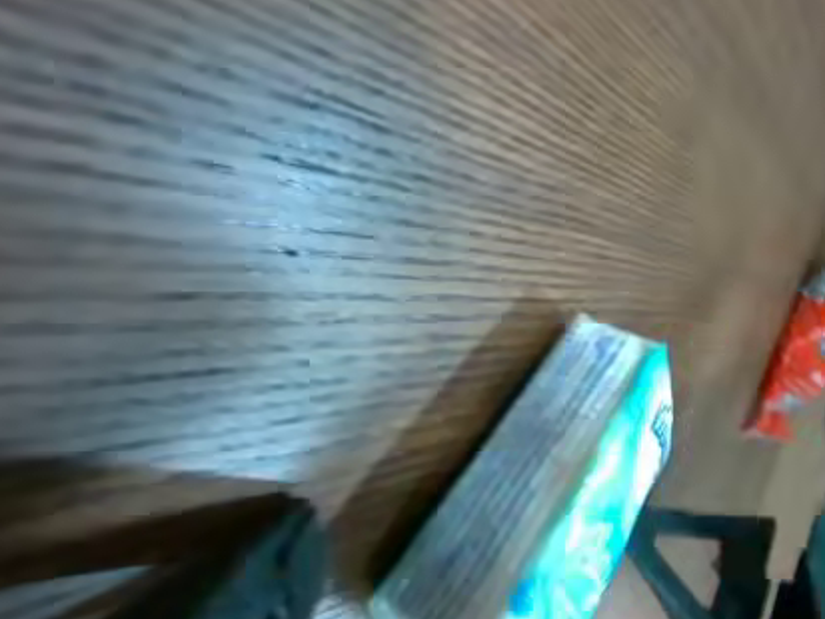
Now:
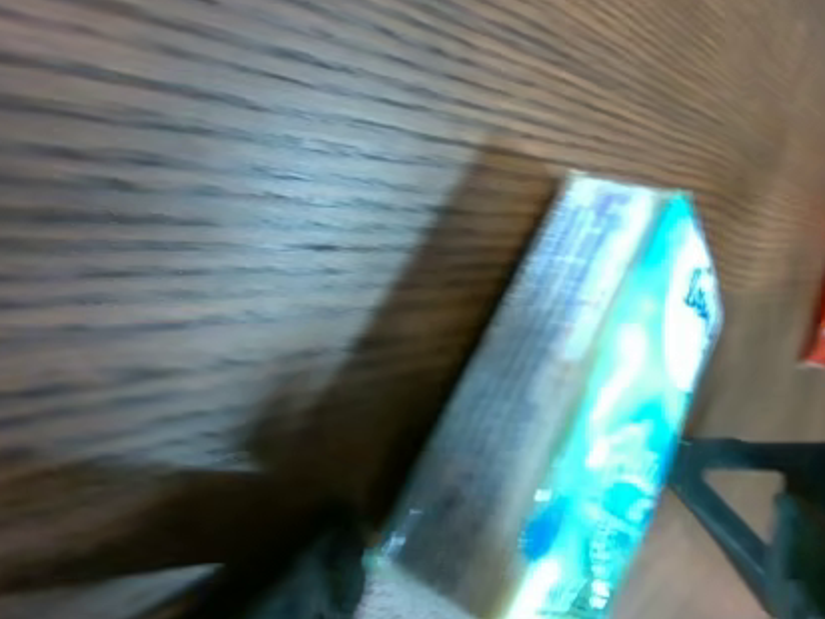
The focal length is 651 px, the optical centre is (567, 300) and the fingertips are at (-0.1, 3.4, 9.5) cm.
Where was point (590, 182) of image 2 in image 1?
[593, 324]
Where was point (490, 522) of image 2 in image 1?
[486, 581]
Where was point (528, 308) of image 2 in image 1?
[532, 414]
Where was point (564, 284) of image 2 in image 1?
[562, 399]
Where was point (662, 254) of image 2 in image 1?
[642, 389]
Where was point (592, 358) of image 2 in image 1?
[583, 460]
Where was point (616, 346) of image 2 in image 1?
[601, 453]
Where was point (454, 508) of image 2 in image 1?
[453, 566]
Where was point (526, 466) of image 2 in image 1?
[523, 537]
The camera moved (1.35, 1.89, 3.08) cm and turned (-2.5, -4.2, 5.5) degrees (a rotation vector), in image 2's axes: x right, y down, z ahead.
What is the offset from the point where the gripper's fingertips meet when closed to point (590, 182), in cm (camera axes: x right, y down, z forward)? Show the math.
Same point in image 1: (593, 324)
Lens distortion: small
With the camera's turn undone = (593, 324) rotated by (2.5, 4.2, -5.5) degrees = (642, 291)
Shift in y = 291 - 182 = 109 px
Pixels from centre = 291 - 300 = -9 px
Depth = (focal length × move down - pixels from centre × move ahead) / shift = (651 × 1.89 - (-9) × 3.08) / 109 = (1230.39 - (-27.72)) / 109 = 1258.11 / 109 = 11.5 cm
Right of the camera = (x - centre x) × depth / focal length = (590 - 567) × 11.5 / 651 = 0.4 cm
Down from the camera = (y - centre y) × depth / focal length = (182 - 300) × 11.5 / 651 = -2.1 cm
Offset = (right, down, depth) - fingertips = (0.4, -2.1, 11.5) - (-0.1, 3.4, 9.5) = (0.5, -5.5, 2.0) cm
Between the fingers? no
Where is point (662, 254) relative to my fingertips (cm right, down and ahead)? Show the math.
Same point in image 1: (642, 389)
Lens distortion: small
With the camera's turn undone = (642, 389) rotated by (2.5, 4.2, -5.5) degrees = (697, 351)
Shift in y = 351 - 254 = 97 px
Pixels from centre = 351 - 300 = 51 px
Depth = (focal length × move down - pixels from centre × move ahead) / shift = (651 × 1.89 - 51 × 3.08) / 97 = (1230.39 - 157.08) / 97 = 1073.31 / 97 = 11.1 cm
Right of the camera = (x - centre x) × depth / focal length = (662 - 567) × 11.1 / 651 = 1.6 cm
Down from the camera = (y - centre y) × depth / focal length = (254 - 300) × 11.1 / 651 = -0.8 cm
Offset = (right, down, depth) - fingertips = (1.6, -0.8, 11.1) - (-0.1, 3.4, 9.5) = (1.7, -4.2, 1.6) cm
Between the fingers? no
